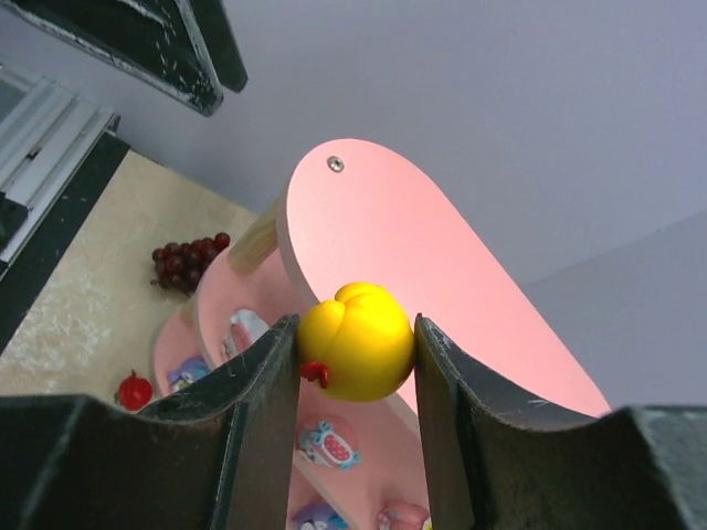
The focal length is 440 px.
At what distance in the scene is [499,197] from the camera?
2.166 ft

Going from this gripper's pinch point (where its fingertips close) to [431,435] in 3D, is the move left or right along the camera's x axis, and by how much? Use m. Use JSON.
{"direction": "right", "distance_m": 0.018}

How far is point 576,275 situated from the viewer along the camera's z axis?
2.504 feet

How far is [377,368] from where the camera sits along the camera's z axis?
0.12 metres

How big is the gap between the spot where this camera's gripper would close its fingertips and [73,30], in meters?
0.15

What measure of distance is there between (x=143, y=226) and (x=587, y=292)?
69.9 cm

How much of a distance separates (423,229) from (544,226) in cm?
44.1

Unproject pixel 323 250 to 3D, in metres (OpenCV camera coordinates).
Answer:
(-0.024, -0.013, 0.269)

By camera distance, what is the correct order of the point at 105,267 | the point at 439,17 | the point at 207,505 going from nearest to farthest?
1. the point at 207,505
2. the point at 439,17
3. the point at 105,267

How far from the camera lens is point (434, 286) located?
318 mm

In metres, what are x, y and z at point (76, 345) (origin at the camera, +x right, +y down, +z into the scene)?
(-0.318, 0.082, 0.479)

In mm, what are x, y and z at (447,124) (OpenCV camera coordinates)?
(112, -193, 566)

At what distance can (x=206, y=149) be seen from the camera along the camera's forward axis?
64.8 centimetres

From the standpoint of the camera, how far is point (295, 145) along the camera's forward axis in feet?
2.05

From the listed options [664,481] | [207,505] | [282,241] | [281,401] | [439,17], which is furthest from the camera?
[439,17]

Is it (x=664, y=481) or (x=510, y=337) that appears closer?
(x=664, y=481)

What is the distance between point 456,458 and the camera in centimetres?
7.3

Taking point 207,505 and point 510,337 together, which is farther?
point 510,337

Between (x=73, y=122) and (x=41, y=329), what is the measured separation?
0.29 m

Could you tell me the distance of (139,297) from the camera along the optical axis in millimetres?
540

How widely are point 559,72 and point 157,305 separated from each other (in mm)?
559

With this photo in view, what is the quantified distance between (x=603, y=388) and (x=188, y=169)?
2.365 ft

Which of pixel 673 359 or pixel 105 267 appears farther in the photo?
pixel 673 359

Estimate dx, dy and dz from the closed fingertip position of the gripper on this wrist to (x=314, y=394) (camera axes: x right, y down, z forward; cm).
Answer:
(-4.4, 9.8, 26.2)

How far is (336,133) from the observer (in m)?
0.60

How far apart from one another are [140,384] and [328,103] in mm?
403

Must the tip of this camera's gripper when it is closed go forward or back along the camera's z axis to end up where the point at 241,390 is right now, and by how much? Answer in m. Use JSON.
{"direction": "back", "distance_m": 0.067}
